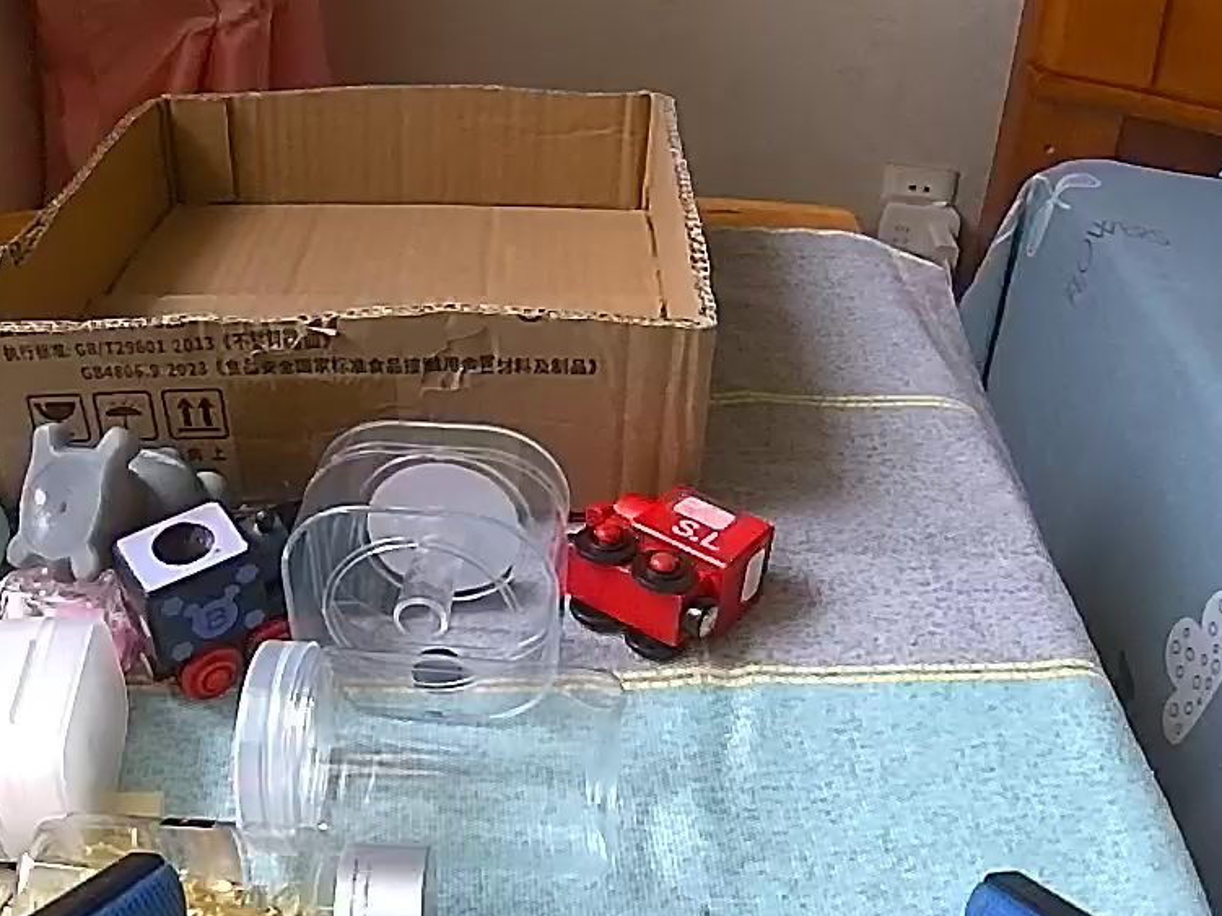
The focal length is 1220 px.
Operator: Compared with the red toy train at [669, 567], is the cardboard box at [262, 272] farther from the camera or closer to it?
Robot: Farther.
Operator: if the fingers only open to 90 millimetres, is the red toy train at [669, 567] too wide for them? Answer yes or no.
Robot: No.
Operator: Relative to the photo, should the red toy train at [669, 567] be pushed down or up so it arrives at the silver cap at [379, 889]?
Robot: Down.
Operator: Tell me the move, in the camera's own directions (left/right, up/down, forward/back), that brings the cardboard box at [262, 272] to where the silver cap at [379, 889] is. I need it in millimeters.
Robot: Right: 97 millimetres; down: 203 millimetres; back: 263 millimetres.
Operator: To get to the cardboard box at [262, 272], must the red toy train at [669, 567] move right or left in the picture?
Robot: Left.
